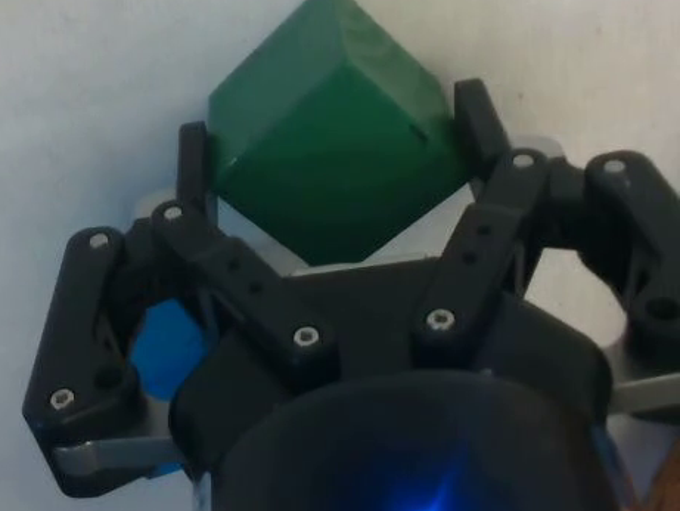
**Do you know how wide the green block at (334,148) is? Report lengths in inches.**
2.6

